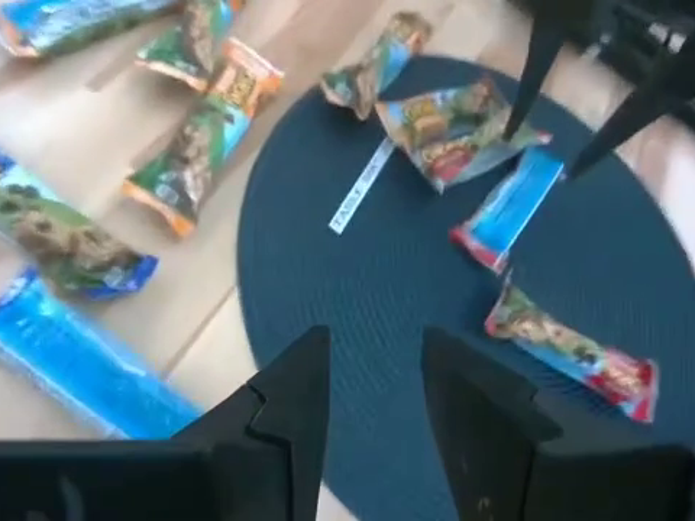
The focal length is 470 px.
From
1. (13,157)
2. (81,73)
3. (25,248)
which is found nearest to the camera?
(25,248)

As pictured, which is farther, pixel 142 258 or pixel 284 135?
pixel 284 135

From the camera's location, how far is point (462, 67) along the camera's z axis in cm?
39.5

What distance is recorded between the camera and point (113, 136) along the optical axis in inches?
10.22

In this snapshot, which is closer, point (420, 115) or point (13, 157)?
point (13, 157)

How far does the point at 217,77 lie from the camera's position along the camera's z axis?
280mm

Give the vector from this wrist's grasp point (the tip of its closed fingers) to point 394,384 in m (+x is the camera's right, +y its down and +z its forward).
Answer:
(0.019, 0.049, 0.153)

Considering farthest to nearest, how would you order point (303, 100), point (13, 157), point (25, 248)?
1. point (303, 100)
2. point (13, 157)
3. point (25, 248)

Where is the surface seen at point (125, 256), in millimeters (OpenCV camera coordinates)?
(-108, -2, 224)

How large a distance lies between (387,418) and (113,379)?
0.452ft

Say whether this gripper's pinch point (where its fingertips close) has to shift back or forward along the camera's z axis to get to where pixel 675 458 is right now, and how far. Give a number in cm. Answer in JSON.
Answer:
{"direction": "back", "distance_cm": 7.1}

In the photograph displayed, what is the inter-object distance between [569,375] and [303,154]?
0.722 ft

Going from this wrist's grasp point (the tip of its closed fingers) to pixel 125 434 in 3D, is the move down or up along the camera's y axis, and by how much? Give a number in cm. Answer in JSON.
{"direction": "down", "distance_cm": 5.4}

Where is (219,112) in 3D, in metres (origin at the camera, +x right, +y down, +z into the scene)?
(-0.074, -0.086, 0.270)

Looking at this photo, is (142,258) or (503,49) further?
(503,49)

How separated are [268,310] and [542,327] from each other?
0.548ft

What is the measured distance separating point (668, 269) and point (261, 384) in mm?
419

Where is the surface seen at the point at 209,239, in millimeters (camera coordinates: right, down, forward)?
(-76, -12, 257)

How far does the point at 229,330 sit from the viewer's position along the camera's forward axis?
0.795ft

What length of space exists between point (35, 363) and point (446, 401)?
0.599 feet

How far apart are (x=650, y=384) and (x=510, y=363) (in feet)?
0.315

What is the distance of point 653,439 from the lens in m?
0.314

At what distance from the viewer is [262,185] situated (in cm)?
28.1

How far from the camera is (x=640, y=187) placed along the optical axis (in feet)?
1.378

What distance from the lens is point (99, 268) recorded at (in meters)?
0.217

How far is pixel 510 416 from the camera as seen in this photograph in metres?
0.066

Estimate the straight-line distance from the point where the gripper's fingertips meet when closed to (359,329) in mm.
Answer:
159
